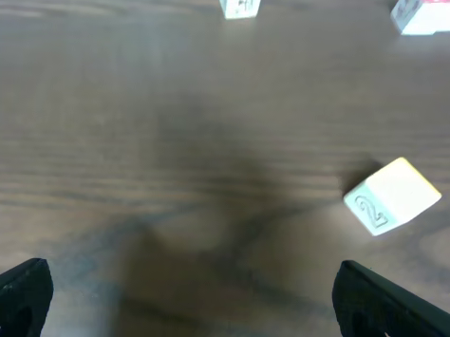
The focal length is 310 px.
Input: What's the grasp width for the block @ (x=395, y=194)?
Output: 4.1 centimetres
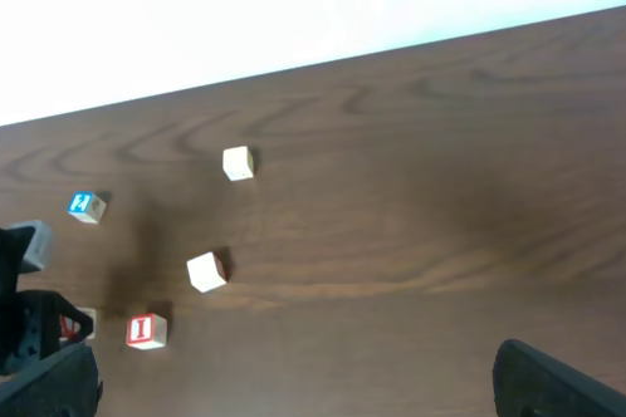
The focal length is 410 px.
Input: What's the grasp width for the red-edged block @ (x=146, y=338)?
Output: 4.0 centimetres
